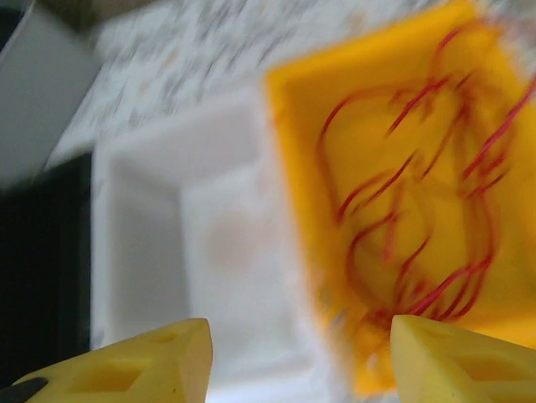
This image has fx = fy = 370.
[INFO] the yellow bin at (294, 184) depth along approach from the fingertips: 0.101m
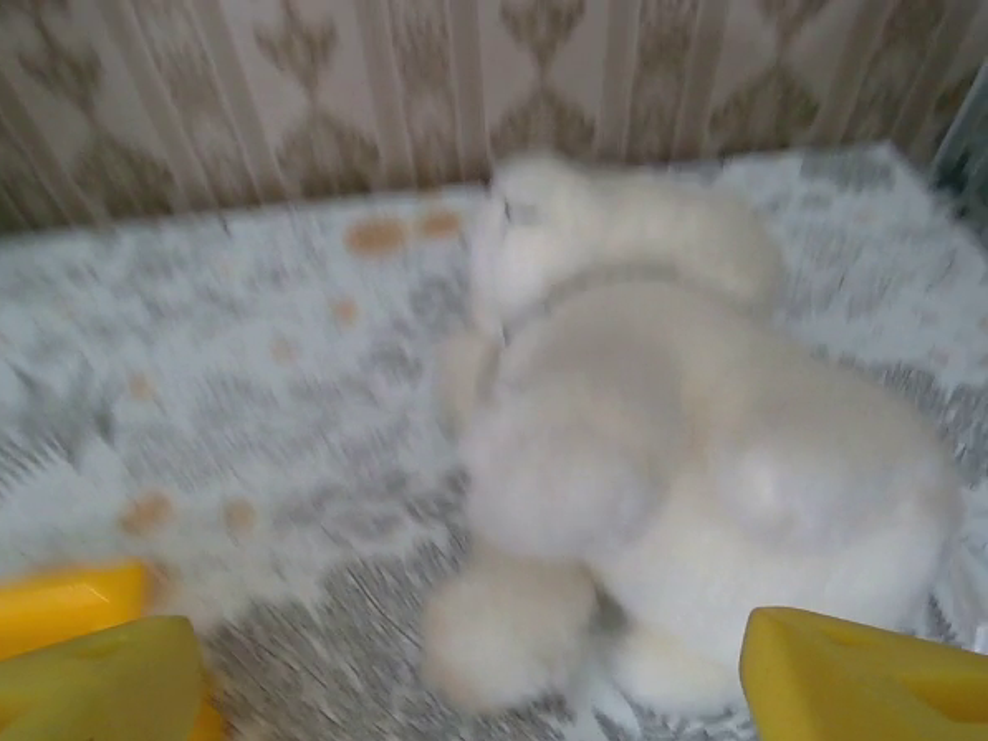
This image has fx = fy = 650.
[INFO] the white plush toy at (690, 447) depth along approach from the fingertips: 0.077m
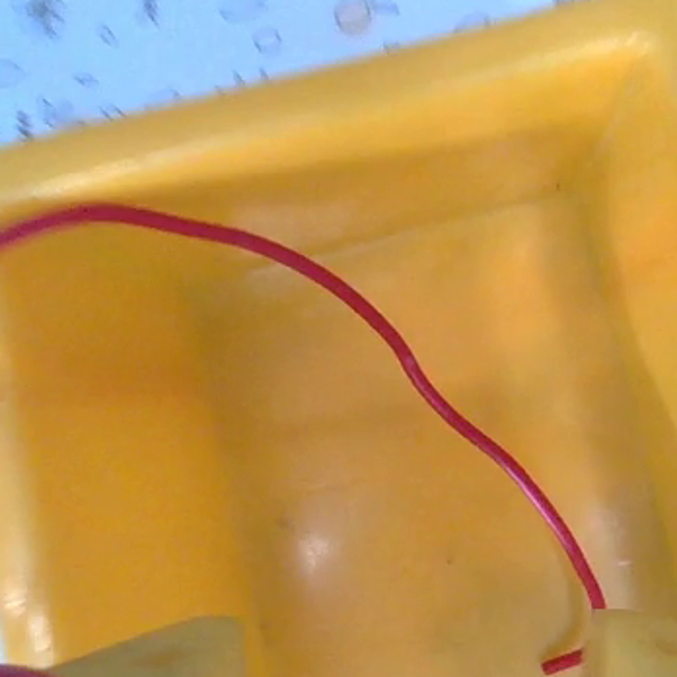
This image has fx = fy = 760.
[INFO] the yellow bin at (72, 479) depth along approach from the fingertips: 0.033m
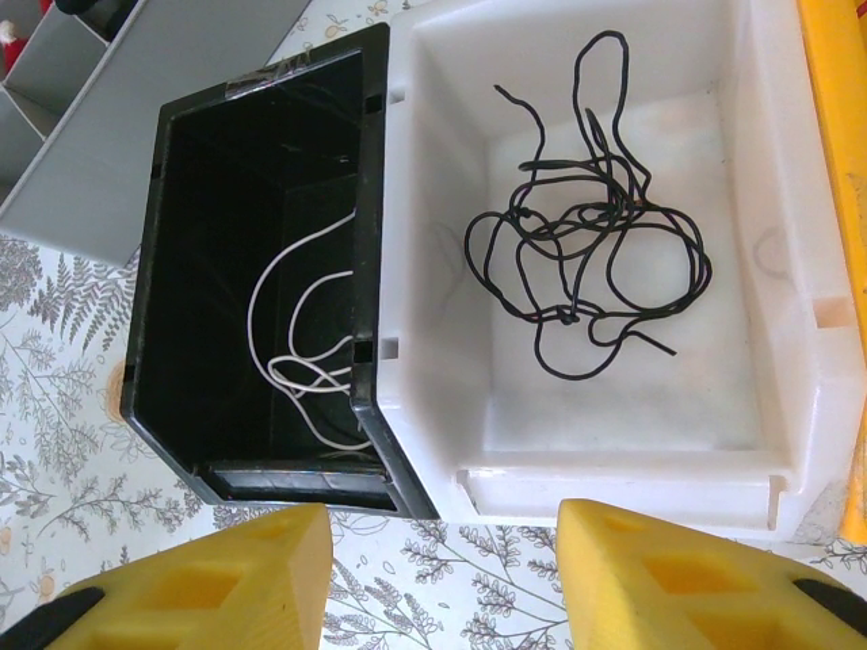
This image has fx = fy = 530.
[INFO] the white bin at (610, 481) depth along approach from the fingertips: 0.055m
